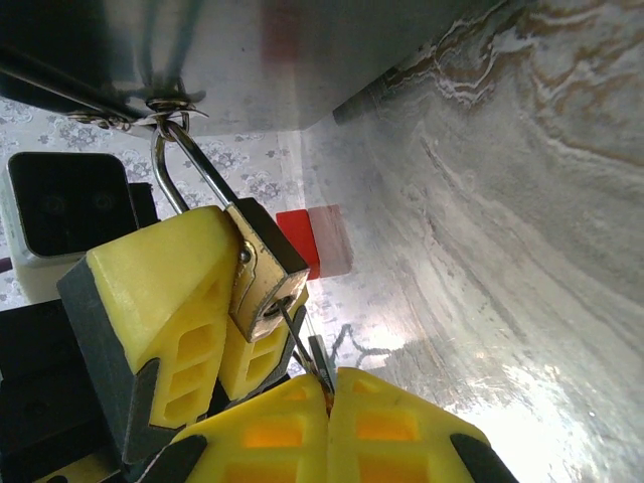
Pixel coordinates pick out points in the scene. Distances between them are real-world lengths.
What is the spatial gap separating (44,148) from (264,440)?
2.170 feet

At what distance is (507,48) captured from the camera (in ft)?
0.213

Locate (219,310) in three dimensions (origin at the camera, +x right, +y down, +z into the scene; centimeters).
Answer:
(-2.6, 1.7, 10.0)

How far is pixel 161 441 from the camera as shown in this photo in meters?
0.110

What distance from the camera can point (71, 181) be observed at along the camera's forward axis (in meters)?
0.159

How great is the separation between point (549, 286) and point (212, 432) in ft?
0.198

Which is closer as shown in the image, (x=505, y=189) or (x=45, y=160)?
(x=505, y=189)

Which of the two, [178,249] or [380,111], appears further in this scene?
[380,111]

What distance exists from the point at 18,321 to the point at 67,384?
0.027m

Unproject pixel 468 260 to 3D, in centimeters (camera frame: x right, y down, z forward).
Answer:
(3.3, 0.4, 8.9)

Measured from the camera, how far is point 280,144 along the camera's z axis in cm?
59.1

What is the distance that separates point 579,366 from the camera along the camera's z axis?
0.197ft

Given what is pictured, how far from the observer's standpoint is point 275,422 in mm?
71

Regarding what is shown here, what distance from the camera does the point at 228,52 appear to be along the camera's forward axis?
0.252ft

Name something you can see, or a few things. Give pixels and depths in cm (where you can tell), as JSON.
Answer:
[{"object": "brass padlock", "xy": [264, 277], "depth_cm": 9.4}, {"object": "small red block", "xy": [307, 243], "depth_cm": 34.7}, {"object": "thin silvery key", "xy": [302, 351]}]

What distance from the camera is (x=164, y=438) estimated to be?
11.0cm

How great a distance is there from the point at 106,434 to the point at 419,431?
0.111 m

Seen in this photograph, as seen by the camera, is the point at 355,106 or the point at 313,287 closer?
the point at 355,106
